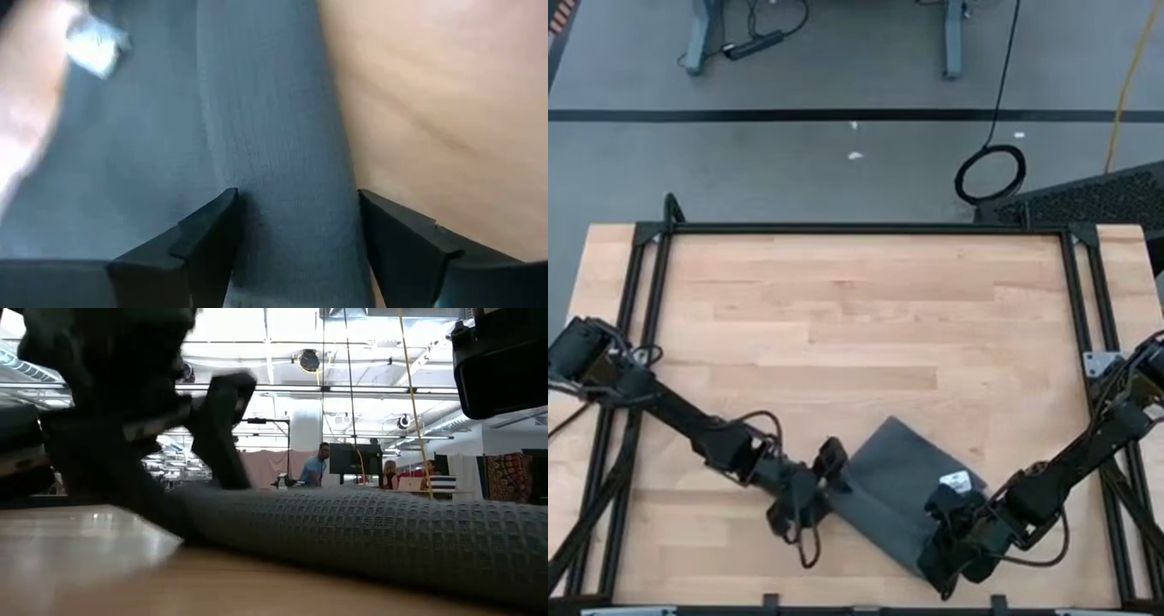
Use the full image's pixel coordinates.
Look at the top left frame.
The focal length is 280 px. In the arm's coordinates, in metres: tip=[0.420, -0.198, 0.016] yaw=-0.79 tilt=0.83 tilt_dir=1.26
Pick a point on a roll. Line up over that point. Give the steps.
Roll: pixel (282, 172)
Where the gripper would land: (302, 204)
Offset right in the image ~ -0.007 m
Offset up in the image ~ 0.014 m
Image right, in the arm's axes = (cos(yaw), sin(yaw)) = (cos(-0.79), sin(-0.79)) = (0.704, -0.710)
Image up, in the arm's axes = (-sin(yaw), cos(yaw)) = (0.710, 0.704)
Move = offset right * image right + offset up * image up = -0.007 * (0.704, -0.710) + 0.014 * (0.710, 0.704) = (0.005, 0.015) m
New position = tip + move = (0.420, -0.198) + (0.005, 0.015) = (0.425, -0.183) m
Distance to move = sqrt(0.005**2 + 0.015**2) = 0.016 m
Lined up before the move (within 0.02 m)? 0.016 < 0.02, so yes
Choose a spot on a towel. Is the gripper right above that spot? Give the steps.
Towel: pixel (296, 249)
Where the gripper would land: (302, 204)
Offset right in the image ~ -0.005 m
Offset up in the image ~ -0.016 m
Image right, in the arm's axes = (cos(yaw), sin(yaw)) = (cos(-0.79), sin(-0.79)) = (0.704, -0.710)
Image up, in the arm's axes = (-sin(yaw), cos(yaw)) = (0.710, 0.704)
Move = offset right * image right + offset up * image up = -0.005 * (0.704, -0.710) + (-0.016) * (0.710, 0.704) = (-0.015, -0.008) m
New position = tip + move = (0.420, -0.198) + (-0.015, -0.008) = (0.405, -0.206) m
Distance to move = sqrt((-0.015)**2 + (-0.008)**2) = 0.017 m
Lined up (within 0.02 m)? 0.017 < 0.02, so yes
